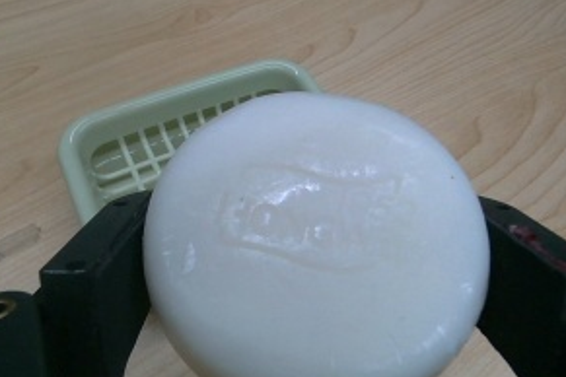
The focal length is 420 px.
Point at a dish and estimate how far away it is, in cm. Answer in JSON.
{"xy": [133, 146], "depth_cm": 19.6}
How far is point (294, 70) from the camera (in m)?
0.208
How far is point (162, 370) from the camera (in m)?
0.166
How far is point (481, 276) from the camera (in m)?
0.072
